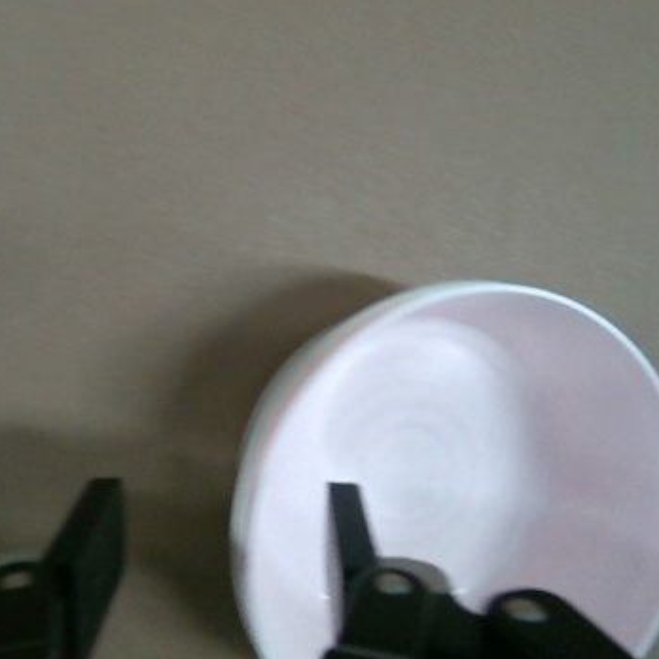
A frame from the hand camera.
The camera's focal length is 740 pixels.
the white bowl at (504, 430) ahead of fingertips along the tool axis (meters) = 0.050
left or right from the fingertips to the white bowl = right
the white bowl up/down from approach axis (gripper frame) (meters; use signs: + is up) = +0.012
